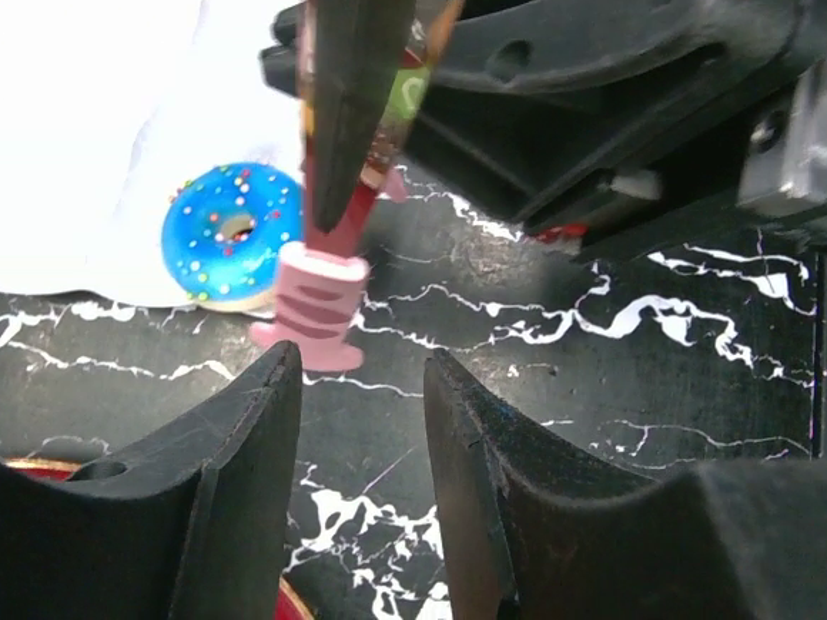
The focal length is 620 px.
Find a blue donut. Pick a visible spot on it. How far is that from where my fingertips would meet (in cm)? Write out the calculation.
Where the fingertips would meet: pixel (359, 357), depth ≈ 14.9 cm
Blue donut: pixel (197, 250), depth ≈ 25.0 cm
Ahead = object depth − fingertip depth = 25.0 − 14.9 = 10.1 cm
Right of the fingertips ≈ -6.7 cm
Down from the fingertips ≈ -3.1 cm
Total distance = √(ahead² + right² + down²) = √(10.1² + (-6.7)² + (-3.1)²) = 12.5 cm
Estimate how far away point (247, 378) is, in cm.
11.8
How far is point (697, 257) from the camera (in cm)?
32.4
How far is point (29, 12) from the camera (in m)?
0.297
